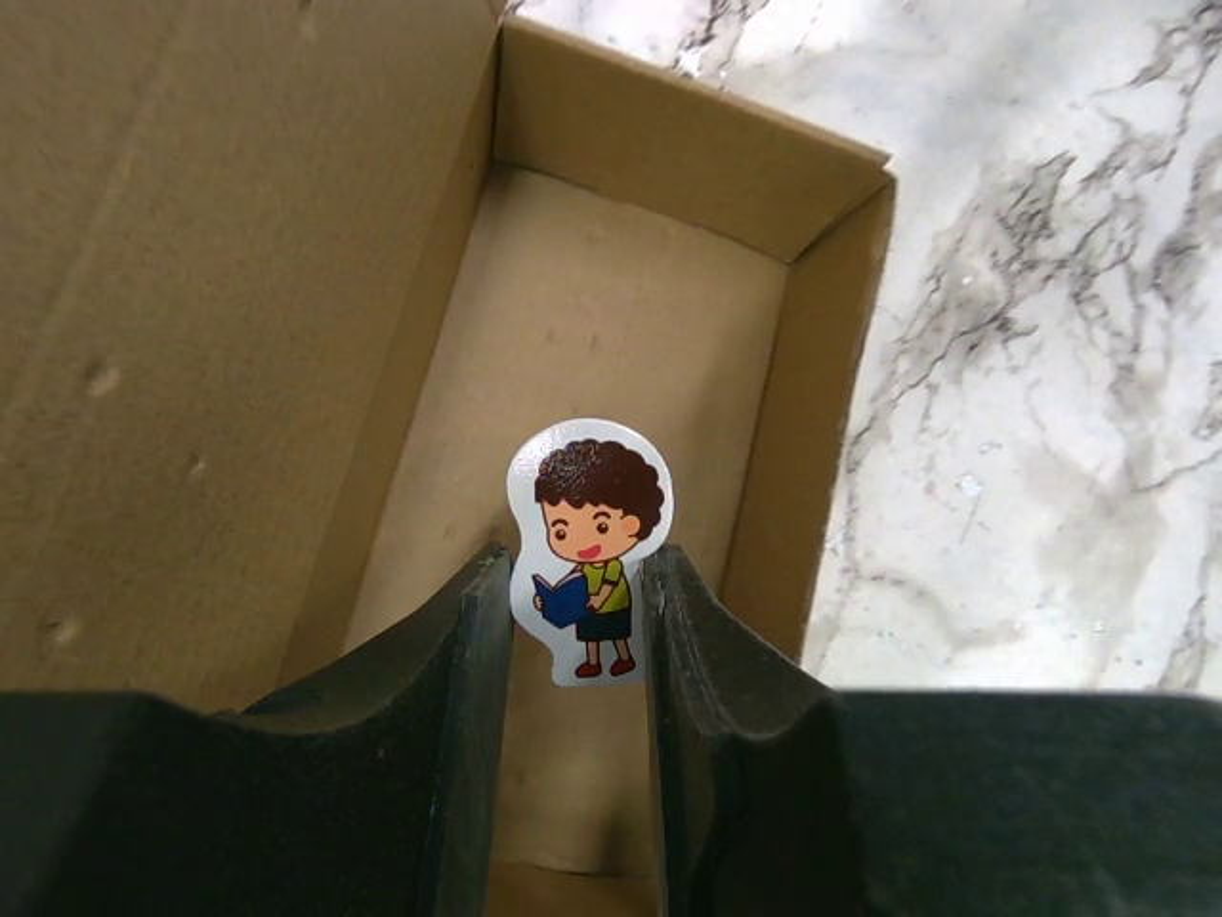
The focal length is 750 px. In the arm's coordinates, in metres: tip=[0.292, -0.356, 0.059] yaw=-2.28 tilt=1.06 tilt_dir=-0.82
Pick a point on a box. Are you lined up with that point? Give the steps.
Box: pixel (333, 247)
Going straight down, the gripper lands at: (581, 561)
Error right in the image ≈ -0.044 m
Error up in the image ≈ 0.045 m
Image right, in the arm's axes = (cos(yaw), sin(yaw)) = (cos(-2.28), sin(-2.28)) = (-0.651, -0.759)
Image up, in the arm's axes = (-sin(yaw), cos(yaw)) = (0.759, -0.651)
Move = error right * image right + error up * image up = -0.044 * (-0.651, -0.759) + 0.045 * (0.759, -0.651) = (0.063, 0.004) m
New position = tip + move = (0.292, -0.356) + (0.063, 0.004) = (0.355, -0.352) m
Distance to move = sqrt(0.063^2 + 0.004^2) = 0.063 m
Lined up (within 0.02 m)? 0.063 >= 0.02, so no
